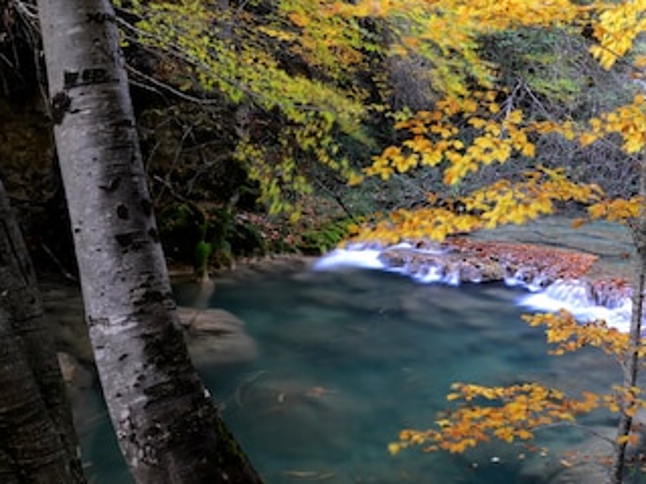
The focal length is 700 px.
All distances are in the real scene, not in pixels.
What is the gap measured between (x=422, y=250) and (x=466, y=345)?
5100mm

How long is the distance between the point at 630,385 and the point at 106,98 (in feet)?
14.3

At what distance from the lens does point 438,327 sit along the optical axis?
38.9ft

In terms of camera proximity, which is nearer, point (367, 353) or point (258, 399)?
point (258, 399)

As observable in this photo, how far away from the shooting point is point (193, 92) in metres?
13.4

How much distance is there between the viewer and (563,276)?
44.2ft

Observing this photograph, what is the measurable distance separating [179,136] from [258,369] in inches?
233

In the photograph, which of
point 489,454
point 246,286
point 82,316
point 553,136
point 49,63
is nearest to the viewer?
point 49,63

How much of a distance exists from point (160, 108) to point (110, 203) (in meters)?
10.6

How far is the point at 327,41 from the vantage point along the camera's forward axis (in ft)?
29.6

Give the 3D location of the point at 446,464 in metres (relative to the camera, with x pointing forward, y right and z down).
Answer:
(7.72, 1.35, 2.43)

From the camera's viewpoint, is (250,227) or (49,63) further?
(250,227)

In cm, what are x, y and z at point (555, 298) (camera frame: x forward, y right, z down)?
(1295, 430, 104)

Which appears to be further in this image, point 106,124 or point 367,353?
point 367,353

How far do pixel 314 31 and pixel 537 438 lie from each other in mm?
5674

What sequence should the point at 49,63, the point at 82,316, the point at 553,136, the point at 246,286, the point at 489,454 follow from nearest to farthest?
the point at 49,63 < the point at 489,454 < the point at 82,316 < the point at 246,286 < the point at 553,136

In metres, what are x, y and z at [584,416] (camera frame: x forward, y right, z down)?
(8.73, 3.24, 2.15)

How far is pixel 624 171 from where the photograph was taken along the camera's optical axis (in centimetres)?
1665

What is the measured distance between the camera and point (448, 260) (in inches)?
593

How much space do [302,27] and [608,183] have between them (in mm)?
11087

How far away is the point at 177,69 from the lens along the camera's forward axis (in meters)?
10.2

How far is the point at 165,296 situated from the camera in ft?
11.2

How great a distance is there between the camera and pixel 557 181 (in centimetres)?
559
